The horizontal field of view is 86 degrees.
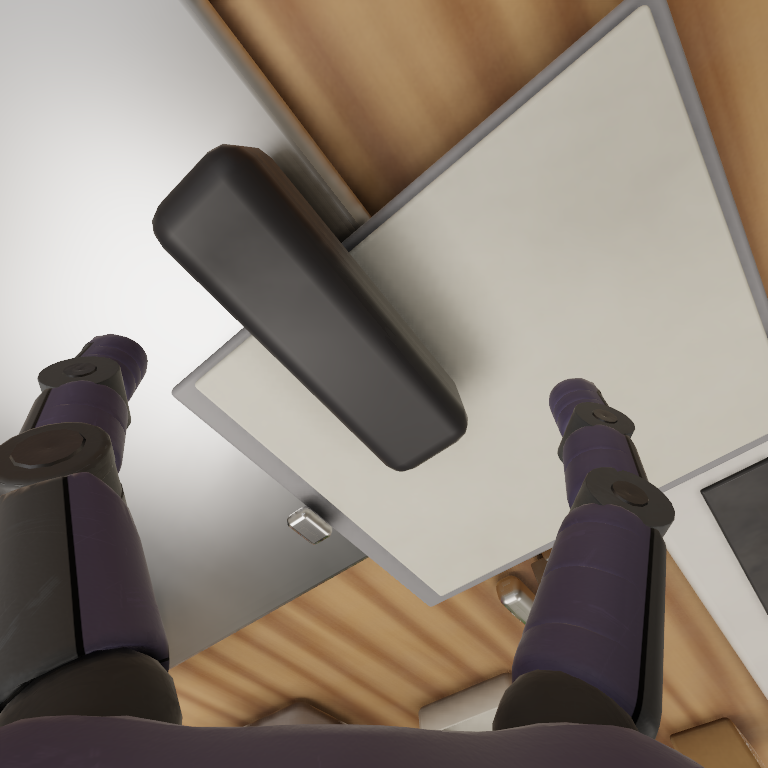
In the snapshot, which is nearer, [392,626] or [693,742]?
[392,626]

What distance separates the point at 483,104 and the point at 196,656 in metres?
0.529

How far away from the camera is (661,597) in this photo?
6.8 centimetres

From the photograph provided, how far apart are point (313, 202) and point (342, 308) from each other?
0.073 metres

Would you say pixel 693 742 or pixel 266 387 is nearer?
pixel 266 387

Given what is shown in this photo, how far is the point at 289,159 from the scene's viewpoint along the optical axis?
0.193 m

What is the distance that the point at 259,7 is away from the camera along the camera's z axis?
18.0 centimetres

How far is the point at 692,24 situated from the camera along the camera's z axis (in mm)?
188

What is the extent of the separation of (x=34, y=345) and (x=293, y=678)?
41.8 cm

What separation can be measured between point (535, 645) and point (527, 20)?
0.790 feet

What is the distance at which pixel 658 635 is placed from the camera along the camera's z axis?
0.203 ft

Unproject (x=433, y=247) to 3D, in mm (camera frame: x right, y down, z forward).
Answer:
(24, -66, 200)

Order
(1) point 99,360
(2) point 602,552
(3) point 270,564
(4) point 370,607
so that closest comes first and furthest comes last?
1. (2) point 602,552
2. (1) point 99,360
3. (3) point 270,564
4. (4) point 370,607

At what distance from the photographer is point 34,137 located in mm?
185

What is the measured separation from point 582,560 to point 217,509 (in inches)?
11.12

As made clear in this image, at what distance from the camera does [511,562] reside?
1.053 ft

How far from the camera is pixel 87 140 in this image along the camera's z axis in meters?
0.186

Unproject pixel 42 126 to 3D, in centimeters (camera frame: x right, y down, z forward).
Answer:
(-15.2, -11.5, 18.3)

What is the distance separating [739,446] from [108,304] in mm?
388

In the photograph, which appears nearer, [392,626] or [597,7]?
[597,7]

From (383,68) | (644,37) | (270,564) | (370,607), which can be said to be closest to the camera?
(644,37)

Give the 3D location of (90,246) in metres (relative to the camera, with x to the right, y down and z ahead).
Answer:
(-0.149, -0.070, 0.209)

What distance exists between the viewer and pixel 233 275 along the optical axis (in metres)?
0.155
